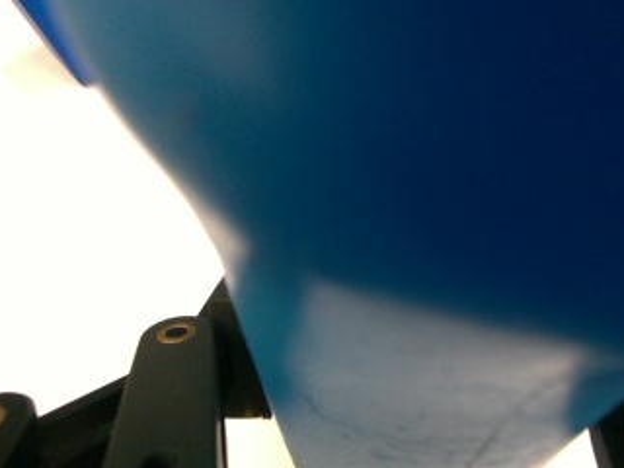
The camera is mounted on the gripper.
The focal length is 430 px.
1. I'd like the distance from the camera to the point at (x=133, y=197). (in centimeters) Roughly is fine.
Looks like 29 centimeters.
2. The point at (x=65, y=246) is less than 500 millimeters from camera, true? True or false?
true
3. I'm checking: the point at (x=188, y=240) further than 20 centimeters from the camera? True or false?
true
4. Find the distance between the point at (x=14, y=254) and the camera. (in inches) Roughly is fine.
It's roughly 11 inches from the lens.
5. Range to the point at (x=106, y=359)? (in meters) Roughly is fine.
Roughly 0.23 meters.
